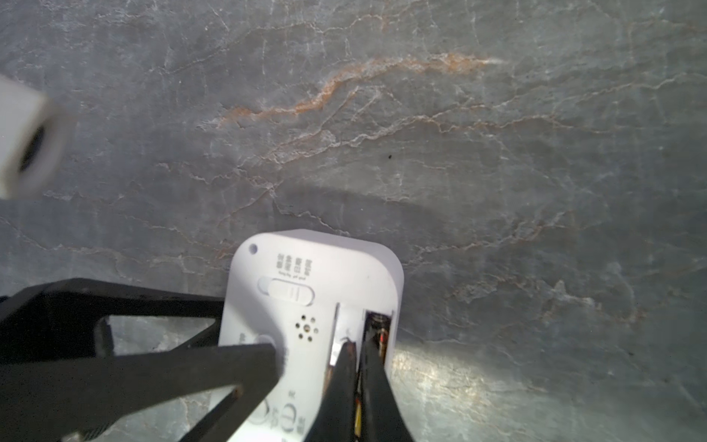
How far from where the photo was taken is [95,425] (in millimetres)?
68

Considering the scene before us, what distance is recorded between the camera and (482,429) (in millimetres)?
131

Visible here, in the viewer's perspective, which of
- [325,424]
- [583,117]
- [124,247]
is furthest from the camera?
[124,247]

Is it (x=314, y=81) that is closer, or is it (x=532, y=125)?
(x=532, y=125)

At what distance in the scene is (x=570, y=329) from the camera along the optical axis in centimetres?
12.4

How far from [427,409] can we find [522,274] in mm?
83

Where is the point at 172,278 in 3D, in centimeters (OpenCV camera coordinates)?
(-12.5, 3.7, 17.7)

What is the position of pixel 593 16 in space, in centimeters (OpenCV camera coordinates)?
(12.2, -9.7, 12.4)

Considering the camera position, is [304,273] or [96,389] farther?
[304,273]

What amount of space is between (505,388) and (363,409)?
0.329ft

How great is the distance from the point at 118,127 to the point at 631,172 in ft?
1.06

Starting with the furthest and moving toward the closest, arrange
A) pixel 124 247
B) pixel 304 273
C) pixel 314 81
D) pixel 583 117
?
pixel 124 247 → pixel 314 81 → pixel 583 117 → pixel 304 273

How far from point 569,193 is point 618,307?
0.180ft

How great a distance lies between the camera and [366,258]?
0.10 meters

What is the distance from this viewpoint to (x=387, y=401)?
7.0cm

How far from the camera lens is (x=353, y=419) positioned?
0.07 m

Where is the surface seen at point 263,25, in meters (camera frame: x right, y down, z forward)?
(-0.060, -0.122, 0.166)

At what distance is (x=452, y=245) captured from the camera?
13.6cm

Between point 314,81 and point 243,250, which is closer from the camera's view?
point 243,250

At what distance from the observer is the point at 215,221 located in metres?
0.17

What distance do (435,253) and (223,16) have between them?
0.20 m

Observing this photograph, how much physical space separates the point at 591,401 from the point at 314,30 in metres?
0.24

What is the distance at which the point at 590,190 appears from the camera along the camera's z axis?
12.3 cm
